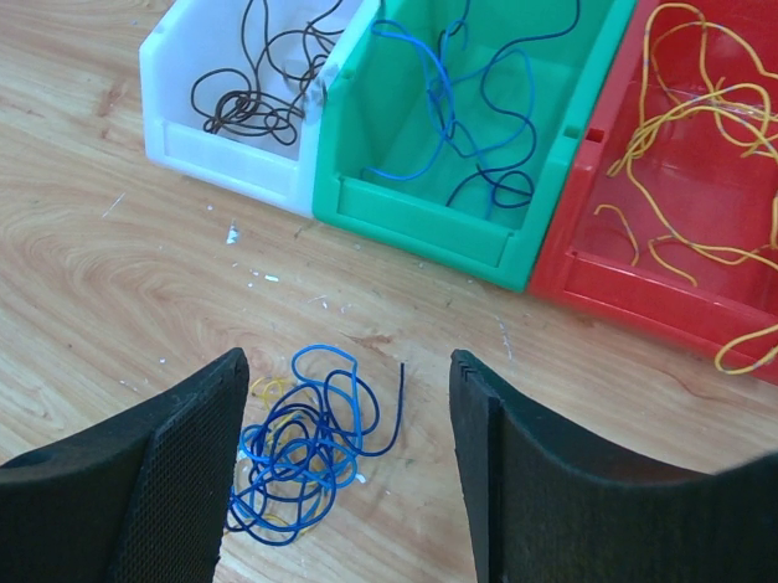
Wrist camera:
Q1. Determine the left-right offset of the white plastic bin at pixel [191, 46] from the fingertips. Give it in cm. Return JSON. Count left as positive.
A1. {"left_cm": 10.3}

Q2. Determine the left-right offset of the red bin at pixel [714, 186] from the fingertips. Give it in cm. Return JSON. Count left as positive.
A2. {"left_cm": -19.5}

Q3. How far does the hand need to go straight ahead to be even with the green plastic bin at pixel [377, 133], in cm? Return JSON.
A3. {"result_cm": 18.9}

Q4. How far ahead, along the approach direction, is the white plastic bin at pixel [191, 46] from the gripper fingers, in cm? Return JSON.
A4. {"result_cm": 23.8}

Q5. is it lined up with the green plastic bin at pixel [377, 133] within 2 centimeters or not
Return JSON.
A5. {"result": false}

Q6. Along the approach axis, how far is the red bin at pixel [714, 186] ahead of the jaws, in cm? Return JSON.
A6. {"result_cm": 15.3}

